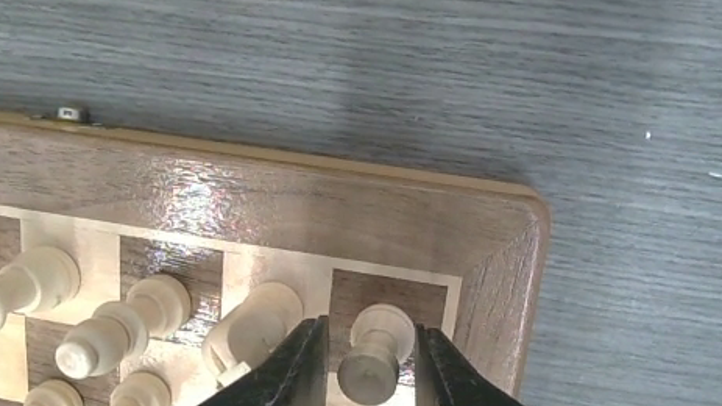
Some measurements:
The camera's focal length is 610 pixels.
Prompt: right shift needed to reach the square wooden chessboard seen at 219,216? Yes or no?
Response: no

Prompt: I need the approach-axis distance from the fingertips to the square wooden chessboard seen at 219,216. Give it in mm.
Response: Estimated 33 millimeters.

